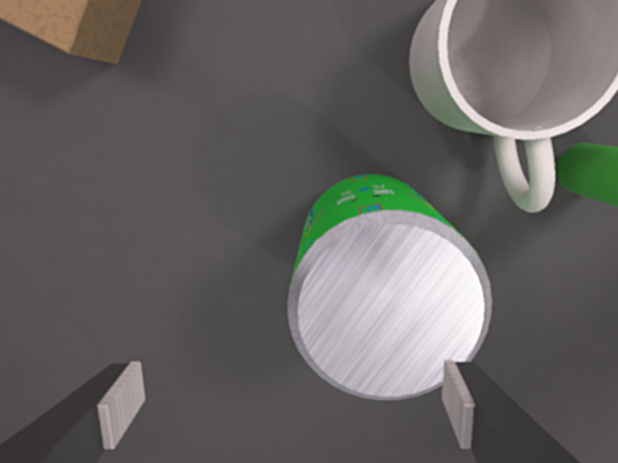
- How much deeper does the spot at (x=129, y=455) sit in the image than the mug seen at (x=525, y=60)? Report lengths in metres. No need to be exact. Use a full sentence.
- Subtracting the depth of the mug seen at (x=525, y=60) from that of the spot at (x=129, y=455) gives 0.07 m.
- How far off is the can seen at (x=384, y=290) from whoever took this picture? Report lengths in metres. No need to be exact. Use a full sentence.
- Measured from the camera, the can seen at (x=384, y=290) is 0.18 m away.
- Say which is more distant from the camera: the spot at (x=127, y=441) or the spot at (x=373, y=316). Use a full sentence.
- Measured from the camera, the farther of the spot at (x=127, y=441) and the spot at (x=373, y=316) is the spot at (x=127, y=441).
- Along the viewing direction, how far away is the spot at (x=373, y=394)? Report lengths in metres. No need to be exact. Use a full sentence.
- Measured from the camera, the spot at (x=373, y=394) is 0.19 m away.
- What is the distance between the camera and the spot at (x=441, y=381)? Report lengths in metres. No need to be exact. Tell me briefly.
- The depth of the spot at (x=441, y=381) is 0.19 m.
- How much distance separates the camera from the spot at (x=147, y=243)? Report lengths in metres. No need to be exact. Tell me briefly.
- The camera depth at the spot at (x=147, y=243) is 0.29 m.
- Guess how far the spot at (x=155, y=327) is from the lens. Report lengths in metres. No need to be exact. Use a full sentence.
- The camera is separated from the spot at (x=155, y=327) by 0.31 m.
